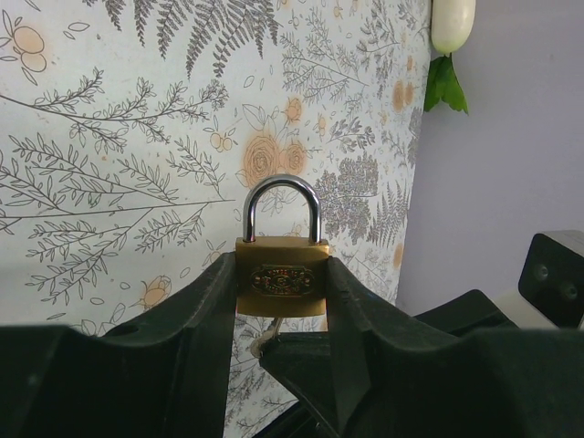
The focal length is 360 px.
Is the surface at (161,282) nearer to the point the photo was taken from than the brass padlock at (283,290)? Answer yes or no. No.
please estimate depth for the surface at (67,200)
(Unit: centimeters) 16.0 centimeters.
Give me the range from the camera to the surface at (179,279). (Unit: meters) 0.219 meters.
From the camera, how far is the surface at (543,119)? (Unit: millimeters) 488 millimeters.
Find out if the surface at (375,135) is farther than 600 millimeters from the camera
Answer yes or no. No.
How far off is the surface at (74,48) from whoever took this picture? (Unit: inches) 6.0 inches.
